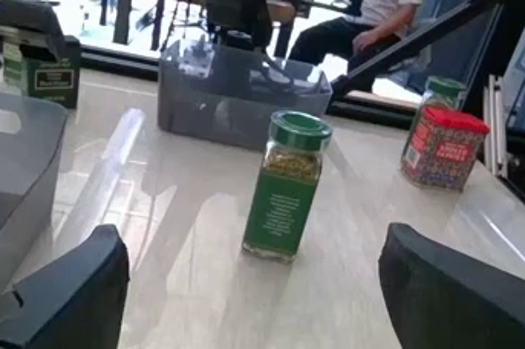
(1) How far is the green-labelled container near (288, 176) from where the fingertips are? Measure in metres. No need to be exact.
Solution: My estimate: 0.29 metres.
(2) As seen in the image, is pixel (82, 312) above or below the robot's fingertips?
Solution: In the image, pixel (82, 312) is below the robot's fingertips.
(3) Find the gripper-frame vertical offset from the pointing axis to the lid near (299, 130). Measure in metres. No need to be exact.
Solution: Move 0.05 metres down.
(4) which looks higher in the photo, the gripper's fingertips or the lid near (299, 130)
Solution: In the photo, the lid near (299, 130) appears higher than the gripper's fingertips.
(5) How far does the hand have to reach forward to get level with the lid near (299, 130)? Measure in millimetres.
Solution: It's 264 millimetres.
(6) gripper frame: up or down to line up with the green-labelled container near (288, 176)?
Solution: Move the gripper down.
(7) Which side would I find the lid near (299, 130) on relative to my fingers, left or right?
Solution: Pretty sure it's right.
